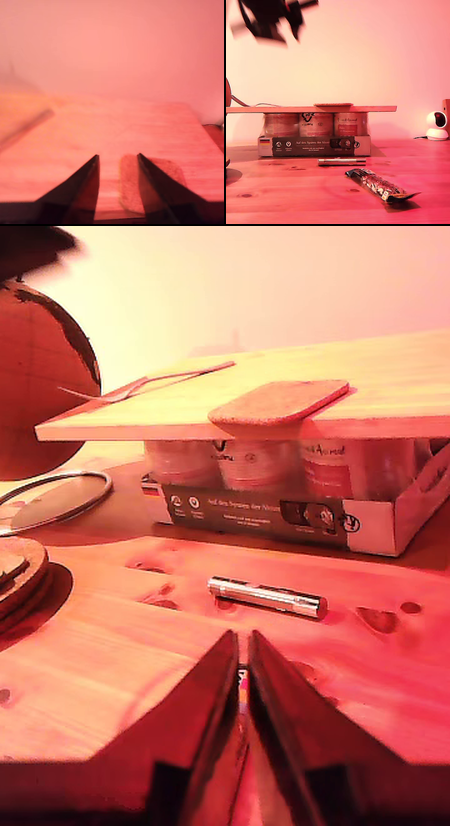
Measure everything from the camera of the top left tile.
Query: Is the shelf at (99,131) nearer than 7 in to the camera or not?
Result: no
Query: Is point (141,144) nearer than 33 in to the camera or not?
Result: yes
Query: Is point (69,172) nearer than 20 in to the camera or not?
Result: yes
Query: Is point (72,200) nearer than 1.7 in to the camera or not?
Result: no
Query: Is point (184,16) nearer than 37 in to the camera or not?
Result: yes
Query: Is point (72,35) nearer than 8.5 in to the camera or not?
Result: no
